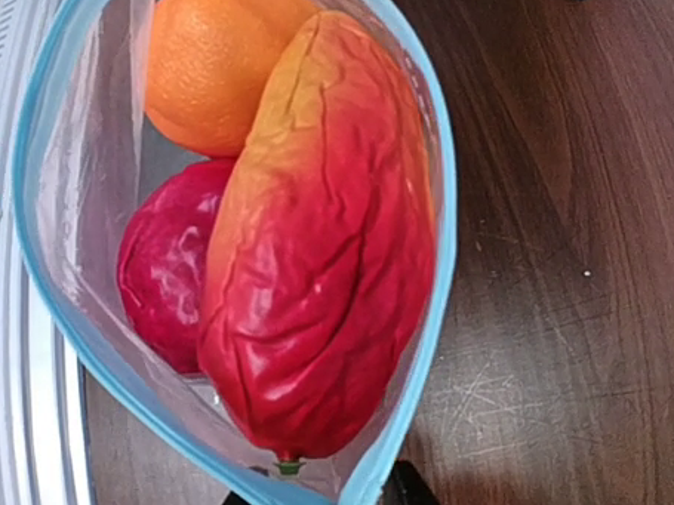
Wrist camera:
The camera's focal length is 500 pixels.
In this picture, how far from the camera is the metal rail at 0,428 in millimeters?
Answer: 253 millimetres.
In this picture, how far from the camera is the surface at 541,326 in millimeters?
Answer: 223 millimetres.
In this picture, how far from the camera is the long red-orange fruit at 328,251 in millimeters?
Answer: 93 millimetres.
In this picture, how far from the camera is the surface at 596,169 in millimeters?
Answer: 236 millimetres.
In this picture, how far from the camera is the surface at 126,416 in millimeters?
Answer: 245 millimetres.
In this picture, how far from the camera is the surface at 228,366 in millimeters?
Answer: 92 millimetres.
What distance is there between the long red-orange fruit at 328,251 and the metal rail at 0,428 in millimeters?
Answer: 285 millimetres.
